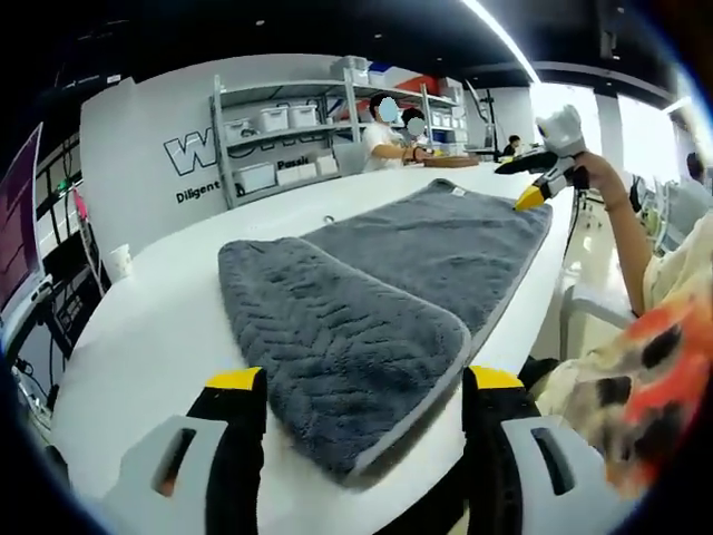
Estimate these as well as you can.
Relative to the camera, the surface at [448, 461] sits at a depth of 8.0 centimetres.
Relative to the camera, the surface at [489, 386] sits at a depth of 8.0 centimetres.
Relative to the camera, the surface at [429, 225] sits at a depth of 35.1 centimetres.
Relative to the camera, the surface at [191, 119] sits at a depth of 171.7 centimetres.
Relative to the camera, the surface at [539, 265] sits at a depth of 21.6 centimetres.
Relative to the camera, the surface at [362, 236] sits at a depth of 34.7 centimetres.
